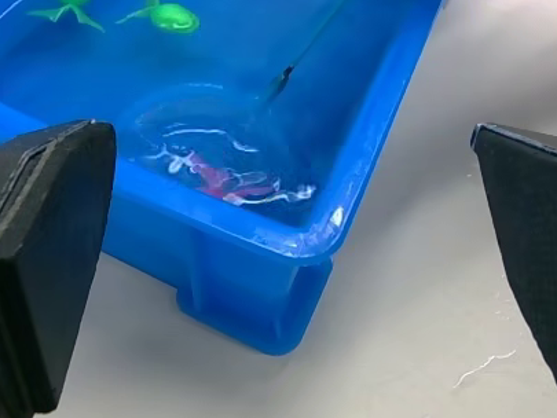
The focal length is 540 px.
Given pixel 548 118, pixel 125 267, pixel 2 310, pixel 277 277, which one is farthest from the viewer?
pixel 548 118

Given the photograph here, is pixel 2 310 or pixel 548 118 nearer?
pixel 2 310

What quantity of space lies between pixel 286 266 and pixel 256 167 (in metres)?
0.080

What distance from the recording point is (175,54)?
25.0cm

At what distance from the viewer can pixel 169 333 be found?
194mm

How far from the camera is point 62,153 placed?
7.2 cm

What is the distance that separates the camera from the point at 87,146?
0.266 feet

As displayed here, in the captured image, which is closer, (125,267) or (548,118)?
(125,267)

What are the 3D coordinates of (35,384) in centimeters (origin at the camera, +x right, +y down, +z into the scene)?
(-3.0, 2.2, 6.8)

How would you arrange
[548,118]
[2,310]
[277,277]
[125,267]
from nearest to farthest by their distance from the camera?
[2,310] < [277,277] < [125,267] < [548,118]

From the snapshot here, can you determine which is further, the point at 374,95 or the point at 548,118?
the point at 548,118

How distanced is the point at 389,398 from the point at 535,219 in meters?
0.128

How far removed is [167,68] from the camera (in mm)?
244

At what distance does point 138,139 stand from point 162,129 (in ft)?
0.036

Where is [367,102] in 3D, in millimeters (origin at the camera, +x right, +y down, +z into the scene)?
(28, -33, 167)

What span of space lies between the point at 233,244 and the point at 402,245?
10.4cm

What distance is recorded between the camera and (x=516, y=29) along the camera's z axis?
32.0cm

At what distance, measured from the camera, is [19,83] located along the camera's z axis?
0.233 metres

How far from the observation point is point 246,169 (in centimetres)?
21.6

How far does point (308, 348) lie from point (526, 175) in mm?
131

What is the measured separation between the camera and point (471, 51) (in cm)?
30.2

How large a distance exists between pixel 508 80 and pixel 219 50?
0.521ft

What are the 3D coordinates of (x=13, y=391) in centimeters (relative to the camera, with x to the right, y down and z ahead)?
(-3.2, 2.2, 6.6)
